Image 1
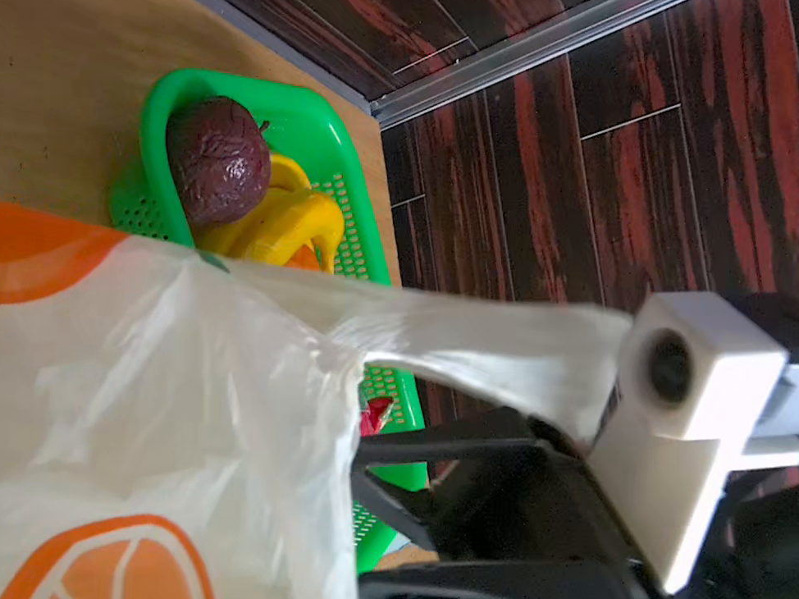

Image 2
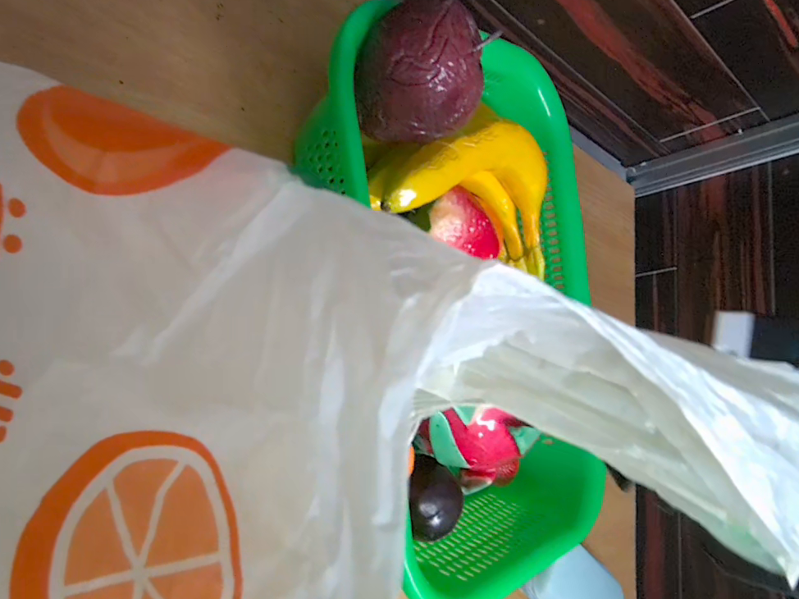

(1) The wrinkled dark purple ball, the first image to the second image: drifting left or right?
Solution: right
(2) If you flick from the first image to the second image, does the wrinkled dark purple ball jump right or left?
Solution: right
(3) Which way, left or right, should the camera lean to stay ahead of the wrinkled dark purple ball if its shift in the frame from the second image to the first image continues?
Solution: left
